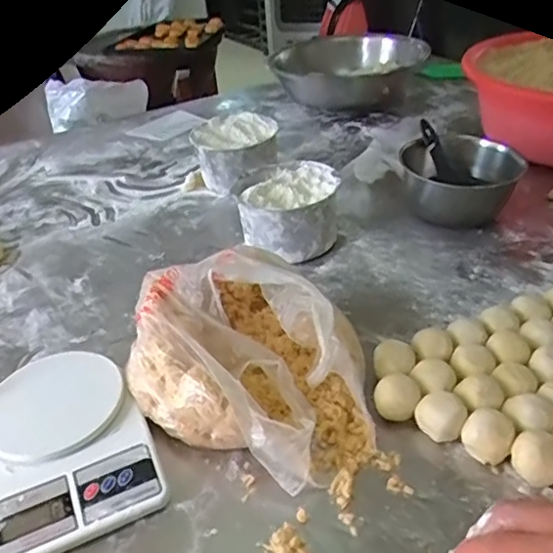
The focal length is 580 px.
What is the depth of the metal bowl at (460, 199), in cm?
88.0
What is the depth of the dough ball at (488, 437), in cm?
51.3
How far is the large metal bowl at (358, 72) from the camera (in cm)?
139.4
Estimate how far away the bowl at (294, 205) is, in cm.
83.4
